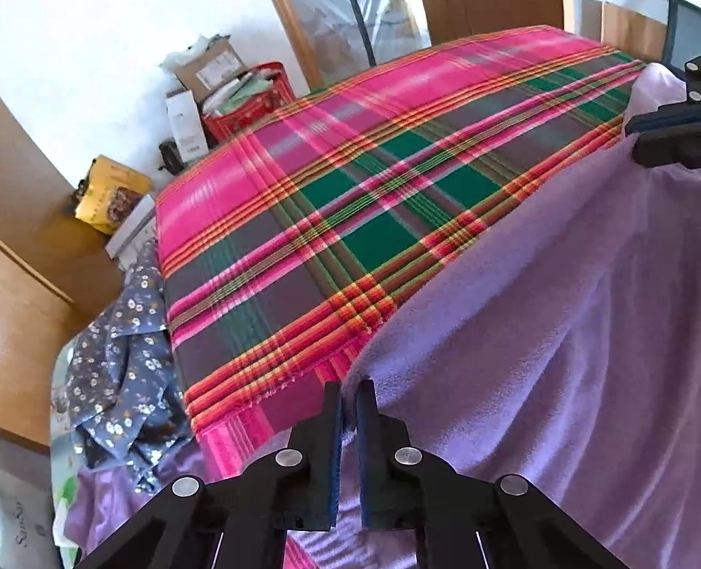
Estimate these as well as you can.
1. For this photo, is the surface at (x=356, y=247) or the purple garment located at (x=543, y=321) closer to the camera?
the purple garment located at (x=543, y=321)
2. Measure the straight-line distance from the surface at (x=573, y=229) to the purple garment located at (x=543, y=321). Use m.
around 0.057 m
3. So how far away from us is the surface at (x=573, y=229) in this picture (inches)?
around 5.9 in
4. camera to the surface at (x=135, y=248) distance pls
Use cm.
around 98.5 cm
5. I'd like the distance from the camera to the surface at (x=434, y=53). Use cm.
around 38.8 cm
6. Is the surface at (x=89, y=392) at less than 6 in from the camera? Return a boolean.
false
